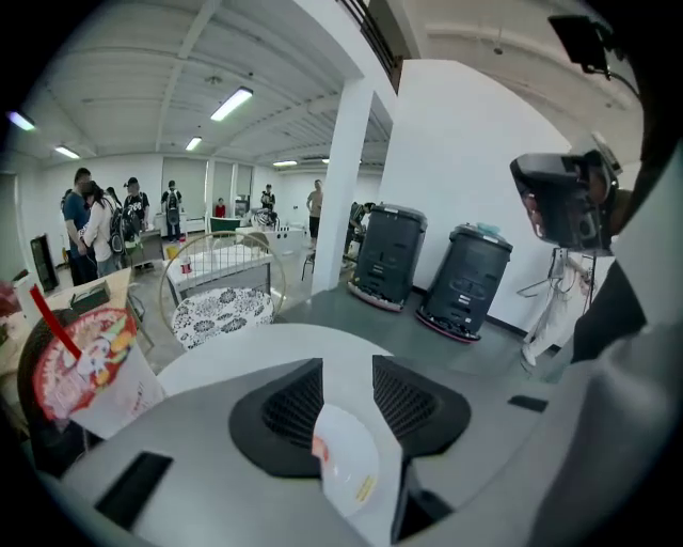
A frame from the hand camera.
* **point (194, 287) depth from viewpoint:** 0.7 metres
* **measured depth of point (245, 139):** 2.8 metres
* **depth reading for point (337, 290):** 1.9 metres
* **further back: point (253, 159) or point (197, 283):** point (253, 159)
